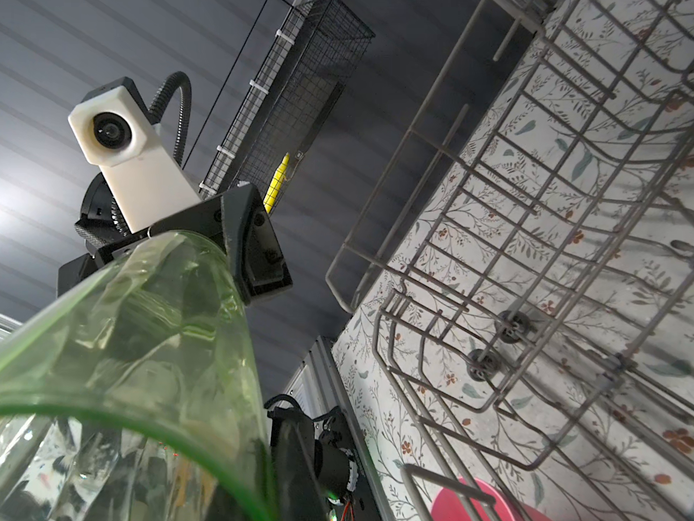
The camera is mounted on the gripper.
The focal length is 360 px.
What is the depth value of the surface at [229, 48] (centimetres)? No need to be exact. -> 59
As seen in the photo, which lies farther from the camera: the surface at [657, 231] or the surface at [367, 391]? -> surface at [367, 391]
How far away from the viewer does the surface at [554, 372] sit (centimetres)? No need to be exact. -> 42
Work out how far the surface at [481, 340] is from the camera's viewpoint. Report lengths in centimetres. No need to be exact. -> 45
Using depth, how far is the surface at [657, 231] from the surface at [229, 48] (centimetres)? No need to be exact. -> 61
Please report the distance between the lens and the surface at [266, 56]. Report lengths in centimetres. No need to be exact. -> 61
